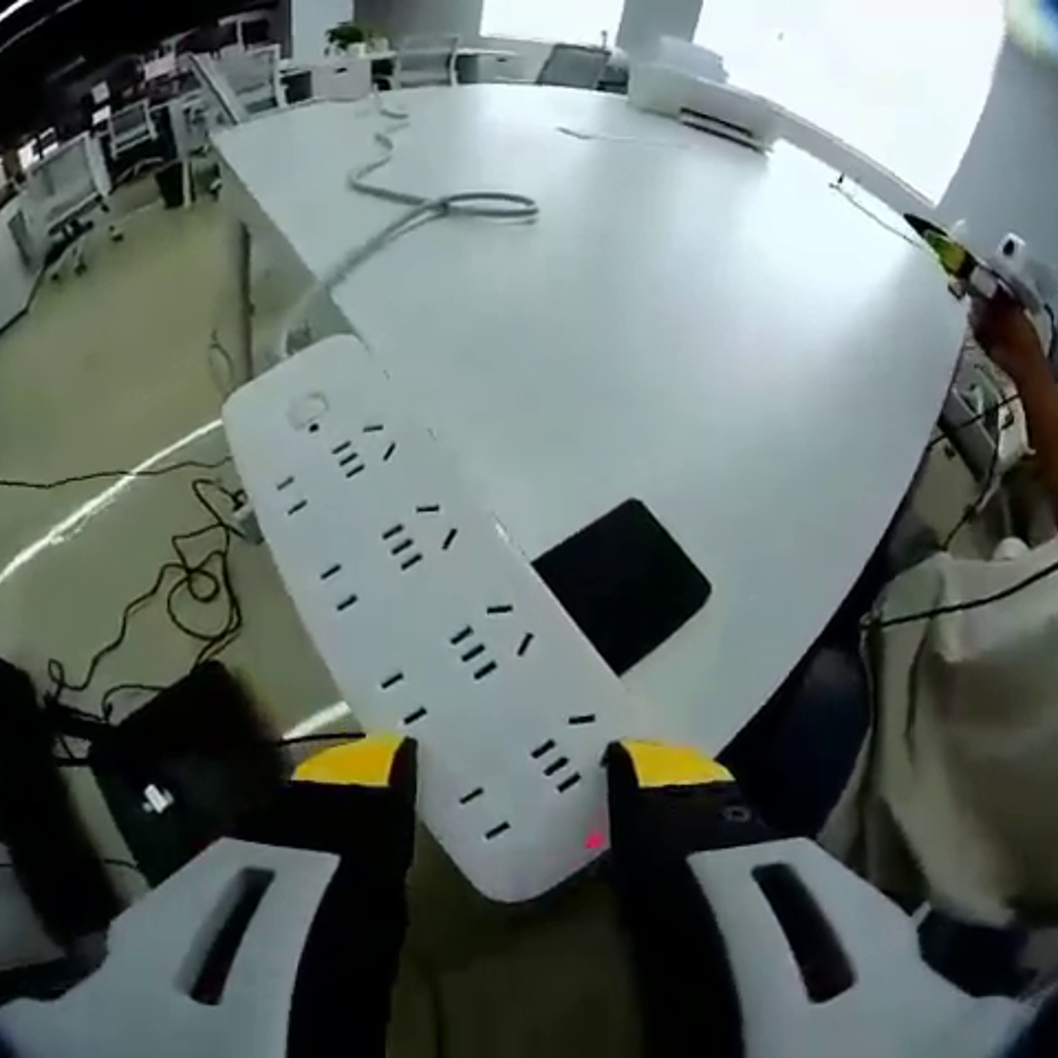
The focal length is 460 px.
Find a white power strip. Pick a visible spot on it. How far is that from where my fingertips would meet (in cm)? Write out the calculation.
Where the fingertips would meet: at (493, 708), depth ≈ 12.4 cm
White power strip: at (417, 598), depth ≈ 14.2 cm
Ahead = object depth - fingertip depth = 14.2 - 12.4 = 1.8 cm
Right of the fingertips ≈ -2.4 cm
Down from the fingertips ≈ -2.9 cm
Straight-line distance = sqrt(ahead^2 + right^2 + down^2) = sqrt(1.8^2 + (-2.4)^2 + (-2.9)^2) = 4.2 cm
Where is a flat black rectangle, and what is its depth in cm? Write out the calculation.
Pixel: (622, 583)
Edges: (585, 529), (669, 636)
Size in pixels = sqrt((669 - 585)^2 + (636 - 529)^2) = 136 px
Physical size ≈ 5.1 cm
Distance = focal length * physical size / size in pixels = 460 * 5.1 / 136 = 17.2 cm
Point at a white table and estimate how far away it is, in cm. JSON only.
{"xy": [693, 329], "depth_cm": 24.5}
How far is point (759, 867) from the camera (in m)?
0.05
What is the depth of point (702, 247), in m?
0.31
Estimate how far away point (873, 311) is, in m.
0.33
